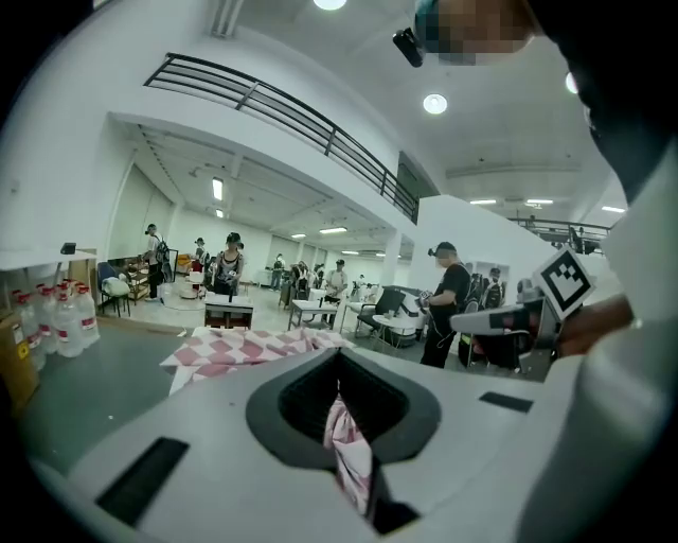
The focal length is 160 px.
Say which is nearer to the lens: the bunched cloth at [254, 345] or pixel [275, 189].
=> the bunched cloth at [254, 345]
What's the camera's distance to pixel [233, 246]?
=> ~6.4 ft
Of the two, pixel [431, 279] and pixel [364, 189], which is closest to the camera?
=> pixel [364, 189]
